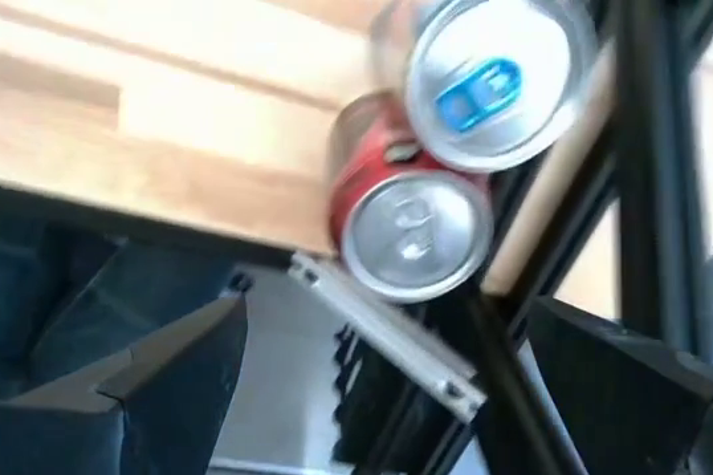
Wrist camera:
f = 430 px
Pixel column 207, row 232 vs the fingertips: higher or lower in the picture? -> higher
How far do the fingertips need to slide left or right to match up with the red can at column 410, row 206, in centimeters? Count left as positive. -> -1.2
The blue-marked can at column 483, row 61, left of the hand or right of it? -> right
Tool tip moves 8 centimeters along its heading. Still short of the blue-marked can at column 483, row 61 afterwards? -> no
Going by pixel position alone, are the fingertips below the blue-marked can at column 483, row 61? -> yes
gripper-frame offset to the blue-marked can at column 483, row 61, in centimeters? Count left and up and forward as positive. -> -2.7, 6.1, 3.3
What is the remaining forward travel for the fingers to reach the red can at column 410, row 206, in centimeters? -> 5.5
